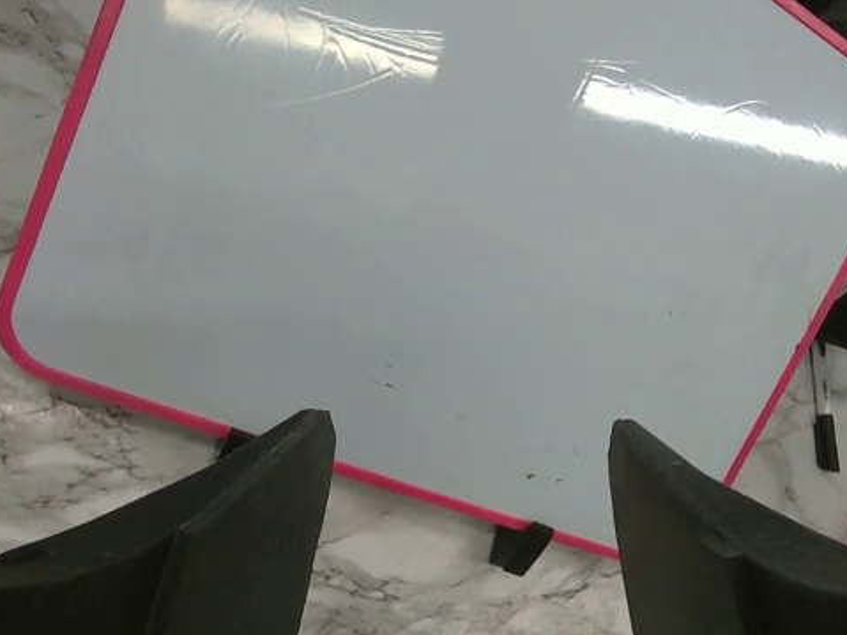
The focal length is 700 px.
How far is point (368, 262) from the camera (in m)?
0.291
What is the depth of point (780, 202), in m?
0.335
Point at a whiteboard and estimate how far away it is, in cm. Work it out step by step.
Position in the image: (485, 188)
Opposite edges: (85, 63), (829, 295)
Span in the image = sqrt((829 - 85)^2 + (295 - 63)^2) = 779 px
Real span: about 34.8 cm
Distance from the camera = focal length * real span / span in the image = 700 * 34.8 / 779 = 31.3 cm
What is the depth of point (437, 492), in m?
0.331
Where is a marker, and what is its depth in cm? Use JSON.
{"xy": [819, 367], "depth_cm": 52.1}
